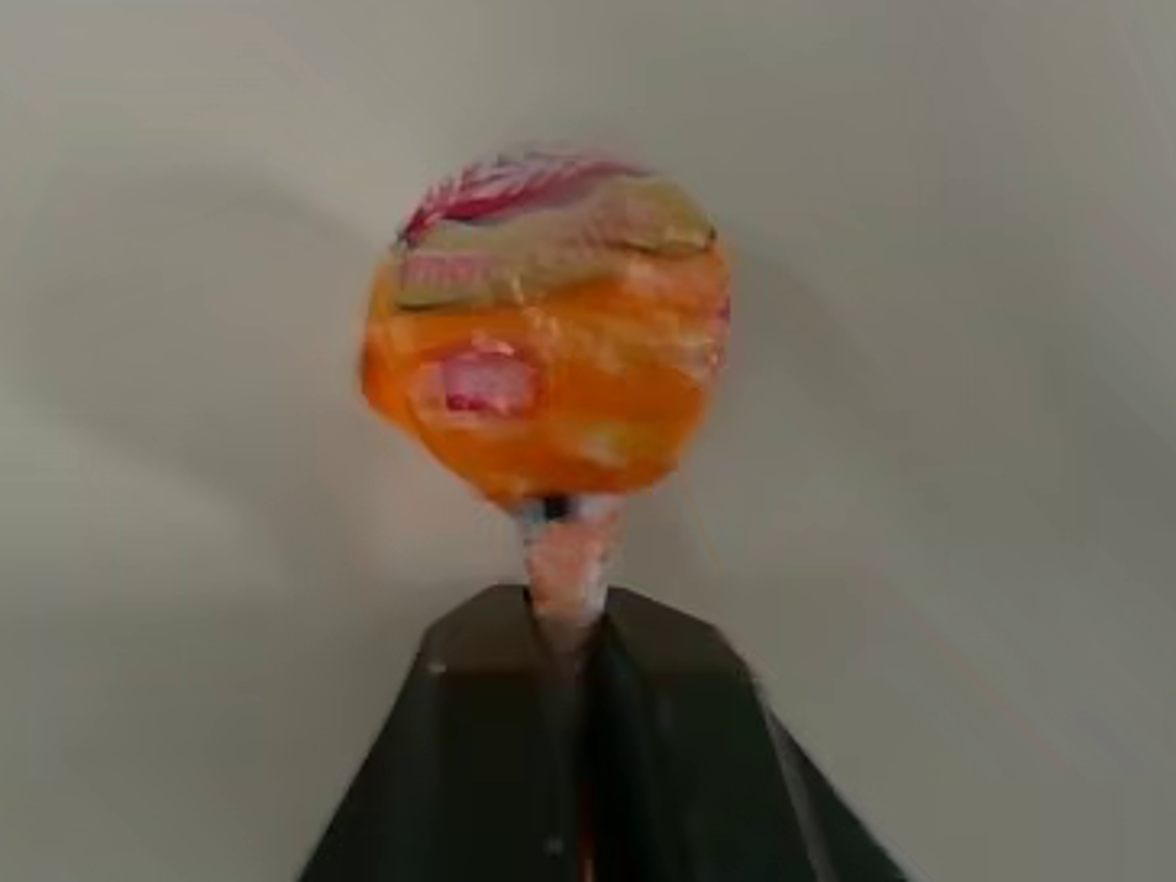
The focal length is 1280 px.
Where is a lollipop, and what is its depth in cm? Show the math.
Pixel: (547, 321)
Endpoints: (374, 282), (683, 444)
Apparent size = √((683 - 374)² + (444 - 282)²) = 349 px
Real size ≈ 2.6 cm
Distance from the camera = focal length · real size / apparent size = 1280 · 2.6 / 349 = 9.5 cm
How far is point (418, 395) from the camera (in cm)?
9.2
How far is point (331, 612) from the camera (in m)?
0.103
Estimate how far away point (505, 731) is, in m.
0.073
